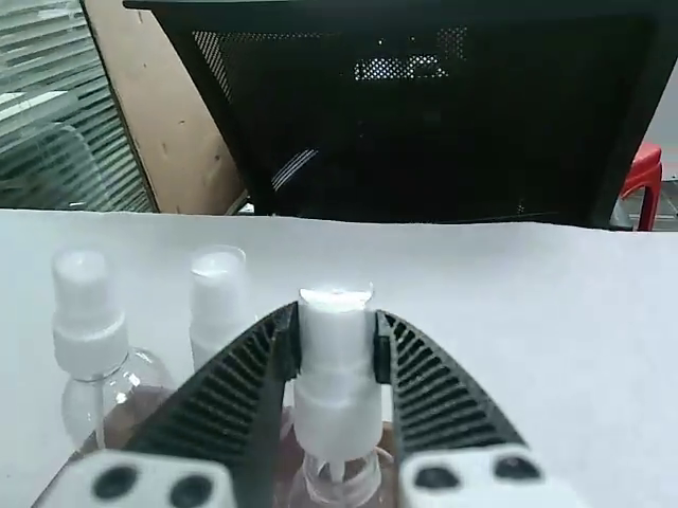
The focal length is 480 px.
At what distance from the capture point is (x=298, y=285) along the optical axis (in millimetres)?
398

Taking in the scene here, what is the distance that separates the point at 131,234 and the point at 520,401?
0.401 meters

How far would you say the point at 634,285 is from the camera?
0.368 metres

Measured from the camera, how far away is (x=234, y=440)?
0.087 meters

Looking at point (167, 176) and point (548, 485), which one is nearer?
point (548, 485)

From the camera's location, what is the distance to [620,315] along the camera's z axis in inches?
13.40

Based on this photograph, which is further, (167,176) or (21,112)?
(167,176)

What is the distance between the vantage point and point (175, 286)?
1.339ft

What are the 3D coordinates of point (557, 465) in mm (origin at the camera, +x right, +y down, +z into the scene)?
(107, 108, 247)

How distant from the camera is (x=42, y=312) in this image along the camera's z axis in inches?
15.29

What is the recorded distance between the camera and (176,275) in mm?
423

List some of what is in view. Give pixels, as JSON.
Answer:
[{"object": "clear bottle", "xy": [339, 483]}]

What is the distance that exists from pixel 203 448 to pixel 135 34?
1.205m

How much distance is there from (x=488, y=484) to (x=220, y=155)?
1.503 m

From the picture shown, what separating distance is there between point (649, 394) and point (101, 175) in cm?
108.7

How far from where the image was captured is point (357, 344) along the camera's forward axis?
13.2 cm

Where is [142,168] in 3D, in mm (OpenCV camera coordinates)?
(-492, -204, 1142)

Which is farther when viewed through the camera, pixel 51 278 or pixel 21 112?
pixel 21 112
